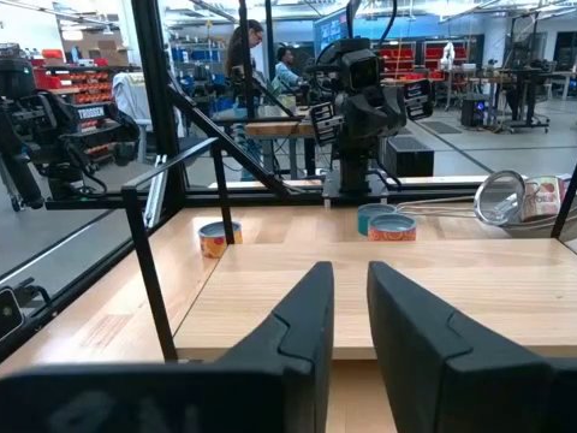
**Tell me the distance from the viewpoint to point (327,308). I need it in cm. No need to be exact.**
8 cm.

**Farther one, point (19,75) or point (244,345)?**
Point (19,75).

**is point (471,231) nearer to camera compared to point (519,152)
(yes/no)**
Yes.

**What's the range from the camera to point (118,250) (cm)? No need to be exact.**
62 cm.

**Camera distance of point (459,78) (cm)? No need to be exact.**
417 cm.

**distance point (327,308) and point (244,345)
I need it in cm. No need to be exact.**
2 cm.

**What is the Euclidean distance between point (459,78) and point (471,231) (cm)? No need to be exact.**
421 cm.

